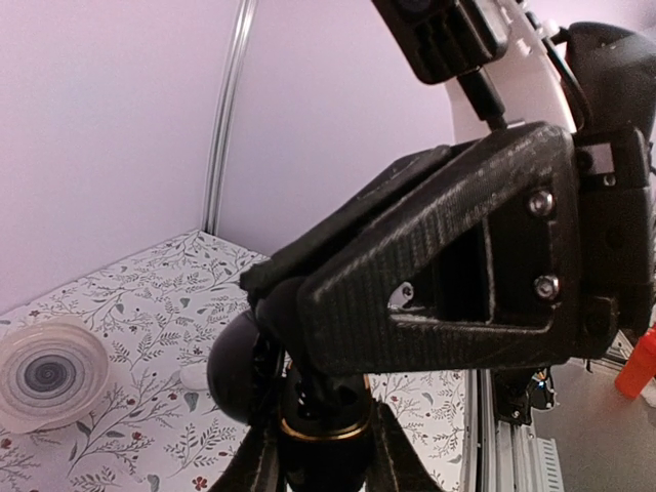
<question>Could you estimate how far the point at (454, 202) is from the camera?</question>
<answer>64 mm.</answer>
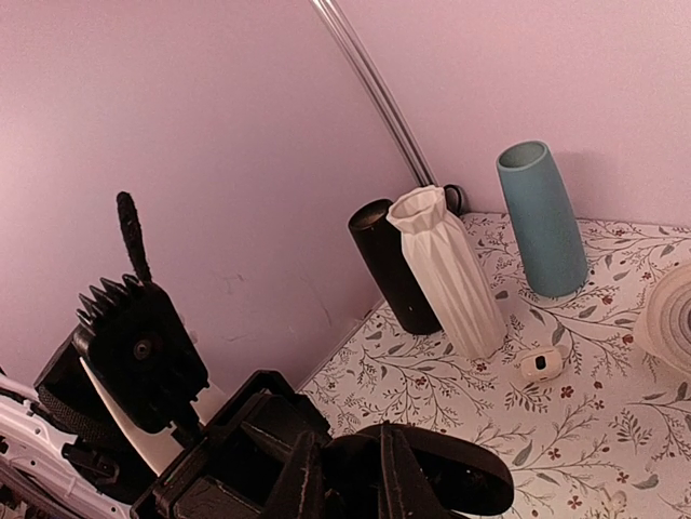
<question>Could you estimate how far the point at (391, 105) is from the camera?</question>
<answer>717 mm.</answer>
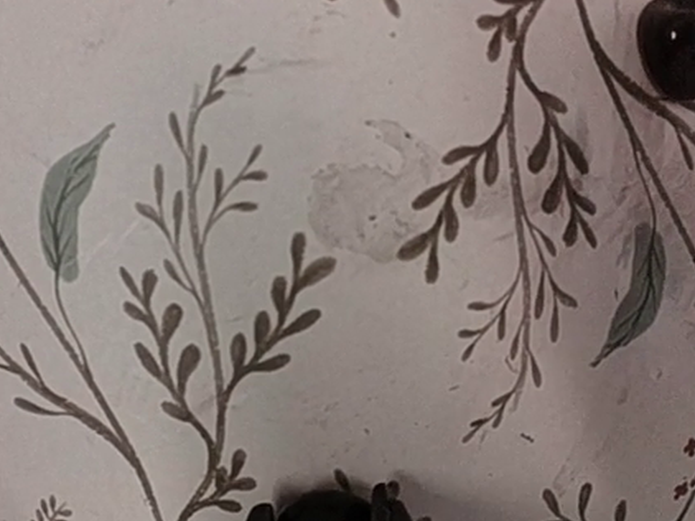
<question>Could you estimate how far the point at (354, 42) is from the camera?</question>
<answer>88 mm.</answer>
